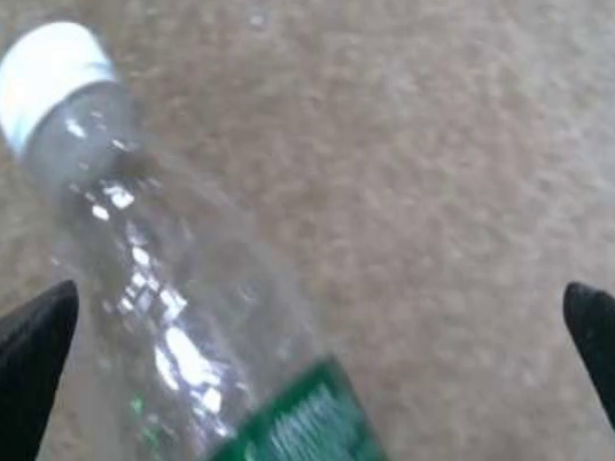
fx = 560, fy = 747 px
What depth does the camera see pixel [173, 341] at? (Unit: centimetres) Answer: About 12.3 centimetres
What depth would a depth sensor at the camera report for pixel [610, 79]? (Unit: centimetres) Answer: About 26.4 centimetres
Need depth of pixel [507, 448] from the camera. (Unit: centimetres) Answer: About 20.3 centimetres
Estimate depth: pixel [247, 140]. (Unit: centimetres) Answer: About 20.7 centimetres
How far is pixel [507, 448] away from pixel [247, 140]? (Unit: centimetres) Answer: About 12.6 centimetres
Is pixel [505, 217] at less than 10 centimetres from the camera? (yes/no) Answer: No
Looking at this photo, is pixel [508, 451] or pixel [563, 5] farther from where the picture was taken? Answer: Pixel [563, 5]
Say how far pixel [173, 341] is from pixel [563, 5]. (Unit: centimetres) Answer: About 22.7 centimetres
